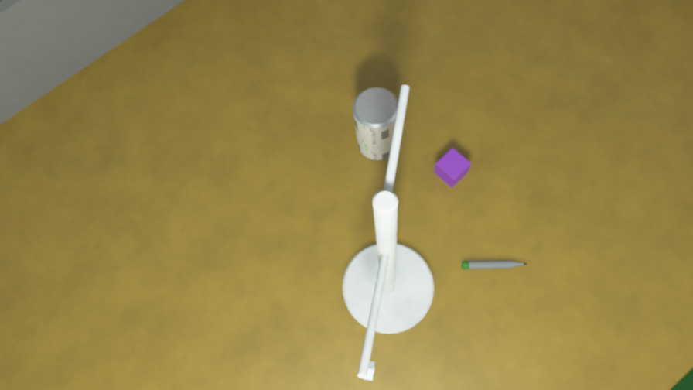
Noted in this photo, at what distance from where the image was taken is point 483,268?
2.710 ft

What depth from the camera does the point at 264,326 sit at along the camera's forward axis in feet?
2.720

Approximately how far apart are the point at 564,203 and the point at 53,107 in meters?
0.865

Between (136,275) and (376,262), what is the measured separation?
36.9 centimetres

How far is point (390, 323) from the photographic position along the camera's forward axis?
2.636ft

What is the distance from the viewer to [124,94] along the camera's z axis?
98.3 cm

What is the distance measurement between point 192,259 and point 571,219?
579 millimetres

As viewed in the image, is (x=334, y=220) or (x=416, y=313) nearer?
(x=416, y=313)

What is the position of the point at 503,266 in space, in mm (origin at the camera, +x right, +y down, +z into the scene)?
(229, 104, 823)

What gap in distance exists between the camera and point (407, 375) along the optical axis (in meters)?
0.791

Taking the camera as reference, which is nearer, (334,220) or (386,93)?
(386,93)

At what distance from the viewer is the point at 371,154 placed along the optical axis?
34.75 inches

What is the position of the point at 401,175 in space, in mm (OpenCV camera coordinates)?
(87, -31, 893)

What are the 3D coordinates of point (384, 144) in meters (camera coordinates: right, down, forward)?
(0.056, -0.076, 0.848)

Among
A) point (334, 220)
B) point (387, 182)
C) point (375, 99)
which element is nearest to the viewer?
point (387, 182)

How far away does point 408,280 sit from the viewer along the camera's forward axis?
2.697 ft

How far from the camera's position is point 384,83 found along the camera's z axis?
0.952 metres

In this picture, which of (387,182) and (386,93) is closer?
(387,182)

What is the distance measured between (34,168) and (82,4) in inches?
11.10

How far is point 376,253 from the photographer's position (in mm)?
839

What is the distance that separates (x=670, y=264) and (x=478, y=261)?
0.899 ft

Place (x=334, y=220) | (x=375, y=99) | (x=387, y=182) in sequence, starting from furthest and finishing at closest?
(x=334, y=220) > (x=375, y=99) > (x=387, y=182)

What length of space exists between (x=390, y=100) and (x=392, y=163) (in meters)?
0.329
